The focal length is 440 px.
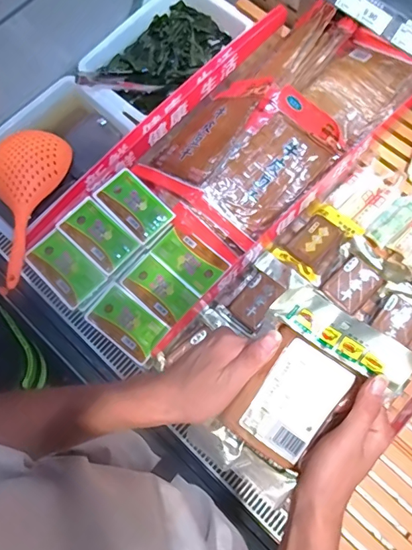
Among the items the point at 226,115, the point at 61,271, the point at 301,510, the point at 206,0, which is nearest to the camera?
the point at 301,510

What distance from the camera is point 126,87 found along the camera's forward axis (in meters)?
0.958

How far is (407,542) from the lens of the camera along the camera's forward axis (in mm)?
770

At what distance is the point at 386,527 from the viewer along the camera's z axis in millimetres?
781

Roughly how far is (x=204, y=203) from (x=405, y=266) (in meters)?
0.407

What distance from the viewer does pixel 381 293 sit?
846mm

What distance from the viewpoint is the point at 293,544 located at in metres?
0.367

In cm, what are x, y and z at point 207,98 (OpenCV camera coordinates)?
(0.4, -38.8, 95.9)

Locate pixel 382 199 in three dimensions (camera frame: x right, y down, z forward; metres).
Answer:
(0.365, -0.157, 0.901)

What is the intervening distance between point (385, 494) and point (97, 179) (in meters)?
0.793

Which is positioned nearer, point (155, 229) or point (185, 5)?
point (155, 229)

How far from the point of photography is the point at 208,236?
0.842 metres

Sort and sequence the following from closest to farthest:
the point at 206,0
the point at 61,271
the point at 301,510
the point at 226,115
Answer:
the point at 301,510
the point at 61,271
the point at 226,115
the point at 206,0

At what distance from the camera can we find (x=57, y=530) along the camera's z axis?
27.4 centimetres

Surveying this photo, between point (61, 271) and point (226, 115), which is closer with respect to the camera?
point (61, 271)

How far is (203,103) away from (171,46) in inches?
6.56

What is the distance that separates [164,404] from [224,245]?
485 mm

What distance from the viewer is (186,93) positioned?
34.58 inches

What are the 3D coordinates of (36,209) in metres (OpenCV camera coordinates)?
(-0.326, -0.126, 0.838)

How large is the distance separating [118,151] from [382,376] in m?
0.666

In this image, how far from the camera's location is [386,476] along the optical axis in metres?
0.795

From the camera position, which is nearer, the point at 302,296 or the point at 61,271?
the point at 302,296

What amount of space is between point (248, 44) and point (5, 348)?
4.076 feet
